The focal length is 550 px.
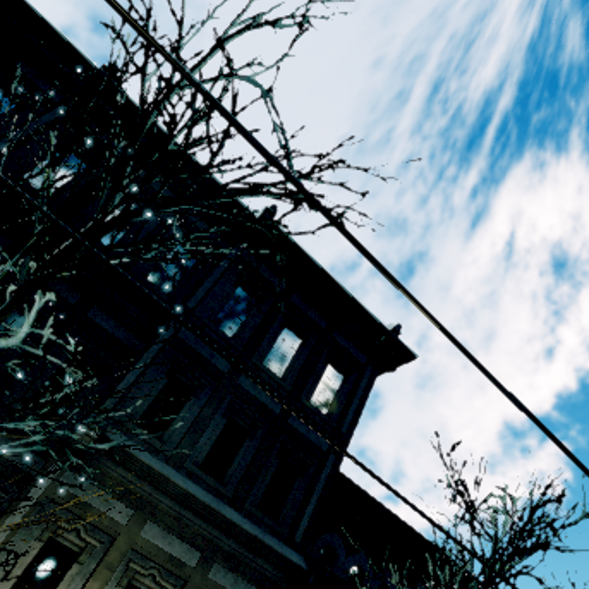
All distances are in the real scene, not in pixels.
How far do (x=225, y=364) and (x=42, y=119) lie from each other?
6862mm

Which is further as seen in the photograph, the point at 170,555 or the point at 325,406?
the point at 325,406

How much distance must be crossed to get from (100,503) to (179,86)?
7780 millimetres

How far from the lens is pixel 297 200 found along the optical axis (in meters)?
7.23

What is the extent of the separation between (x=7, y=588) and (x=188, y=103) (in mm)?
8207

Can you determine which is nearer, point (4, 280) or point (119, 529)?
point (119, 529)

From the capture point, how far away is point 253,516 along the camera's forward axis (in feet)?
40.6

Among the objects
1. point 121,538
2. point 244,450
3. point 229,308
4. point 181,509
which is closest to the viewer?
point 121,538

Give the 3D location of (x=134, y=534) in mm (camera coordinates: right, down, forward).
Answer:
(-2822, 4466, 10831)

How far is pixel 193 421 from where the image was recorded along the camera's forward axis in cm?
1247

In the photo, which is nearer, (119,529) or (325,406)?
(119,529)

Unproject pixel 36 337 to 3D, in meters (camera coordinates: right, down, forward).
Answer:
(-4.86, 0.86, 11.86)

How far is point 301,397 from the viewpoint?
14.3 m

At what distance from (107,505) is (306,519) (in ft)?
14.4

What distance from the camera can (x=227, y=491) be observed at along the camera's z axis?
12.2 metres

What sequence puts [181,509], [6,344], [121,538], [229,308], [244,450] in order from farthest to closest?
[229,308] > [244,450] > [181,509] > [121,538] > [6,344]

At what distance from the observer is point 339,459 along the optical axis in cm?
1399

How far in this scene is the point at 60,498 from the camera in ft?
34.5

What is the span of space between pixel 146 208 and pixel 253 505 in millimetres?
7734

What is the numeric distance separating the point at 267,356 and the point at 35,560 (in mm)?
6222

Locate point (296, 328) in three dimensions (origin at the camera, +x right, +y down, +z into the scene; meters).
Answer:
(0.17, 0.95, 15.07)

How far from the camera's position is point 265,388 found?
10.9 ft

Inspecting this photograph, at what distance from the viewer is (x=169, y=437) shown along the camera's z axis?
1209cm
